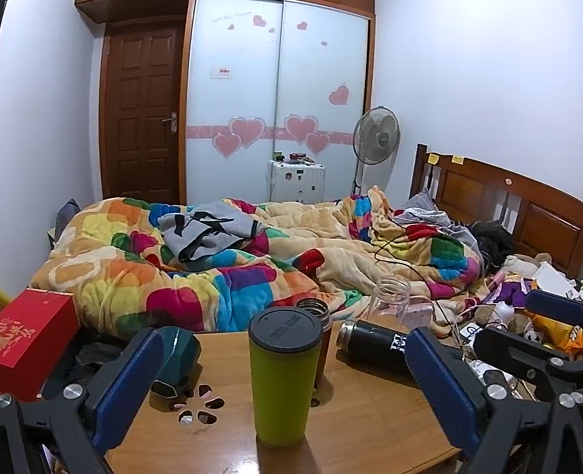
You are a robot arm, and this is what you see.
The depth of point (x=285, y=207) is one hundred forty-one centimetres.
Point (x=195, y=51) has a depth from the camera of one hundred eighty-four centimetres.
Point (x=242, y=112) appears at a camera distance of two hundred thirteen centimetres.
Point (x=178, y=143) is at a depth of two hundred three centimetres.
